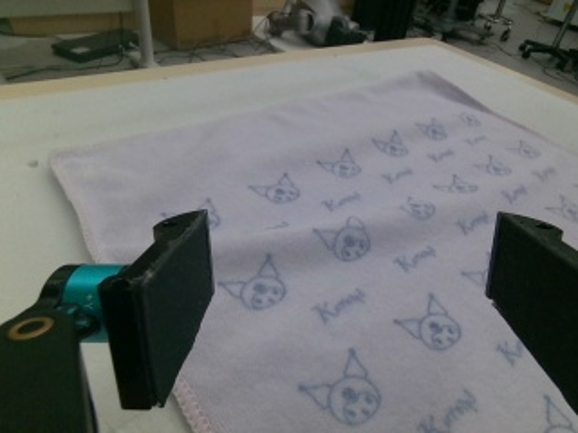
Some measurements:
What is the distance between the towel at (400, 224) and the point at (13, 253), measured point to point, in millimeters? The towel at (400, 224) and the point at (13, 253) sit about 197 mm from each other.
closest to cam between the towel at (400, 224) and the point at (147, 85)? Of the point at (147, 85) and the towel at (400, 224), the one nearer the lens is the towel at (400, 224).
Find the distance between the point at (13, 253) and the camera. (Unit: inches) The distance between the lens and the point at (13, 253) is 7.3 in.
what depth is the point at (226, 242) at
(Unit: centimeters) The distance between the lens and the point at (226, 242) is 20.4 cm.
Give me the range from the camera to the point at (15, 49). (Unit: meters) The depth of the point at (15, 49) is 1.890 m.
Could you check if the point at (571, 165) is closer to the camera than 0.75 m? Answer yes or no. Yes.
